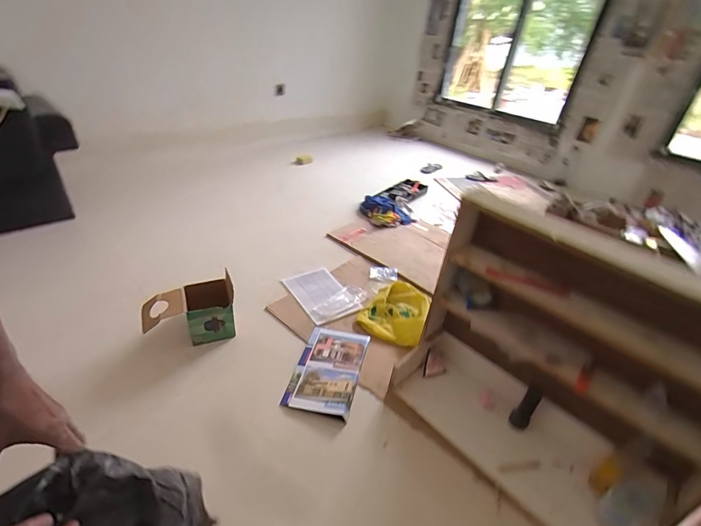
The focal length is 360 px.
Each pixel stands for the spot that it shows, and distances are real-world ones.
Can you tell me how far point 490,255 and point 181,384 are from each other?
0.935m

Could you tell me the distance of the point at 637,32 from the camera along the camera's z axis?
2002 mm

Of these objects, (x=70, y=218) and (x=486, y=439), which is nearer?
(x=486, y=439)

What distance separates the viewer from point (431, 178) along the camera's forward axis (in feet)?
8.310

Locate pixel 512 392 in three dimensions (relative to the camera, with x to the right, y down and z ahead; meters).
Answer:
(0.470, 0.374, 1.034)

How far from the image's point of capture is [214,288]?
1.207 meters

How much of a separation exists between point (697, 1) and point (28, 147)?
325.8cm

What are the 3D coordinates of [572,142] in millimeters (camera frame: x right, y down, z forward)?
(1513, -824, 2434)

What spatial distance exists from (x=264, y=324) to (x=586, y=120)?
243.8 cm

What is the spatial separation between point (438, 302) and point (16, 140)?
182.7 cm

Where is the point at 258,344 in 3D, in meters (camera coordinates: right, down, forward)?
(-0.311, 0.276, 1.203)

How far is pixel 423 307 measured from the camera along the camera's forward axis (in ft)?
4.522

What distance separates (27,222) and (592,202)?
2.642 m

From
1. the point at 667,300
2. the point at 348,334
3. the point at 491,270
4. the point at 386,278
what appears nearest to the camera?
the point at 667,300

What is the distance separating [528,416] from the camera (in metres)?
0.999

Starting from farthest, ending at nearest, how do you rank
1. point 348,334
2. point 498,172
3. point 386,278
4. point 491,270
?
point 498,172 → point 386,278 → point 348,334 → point 491,270

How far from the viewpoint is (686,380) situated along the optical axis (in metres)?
0.719

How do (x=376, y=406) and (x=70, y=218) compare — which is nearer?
(x=376, y=406)

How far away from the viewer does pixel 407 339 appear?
4.027 ft

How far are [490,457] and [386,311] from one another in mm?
572

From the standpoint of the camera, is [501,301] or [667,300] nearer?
[667,300]

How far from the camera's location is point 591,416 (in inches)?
34.98

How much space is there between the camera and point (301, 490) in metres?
0.901
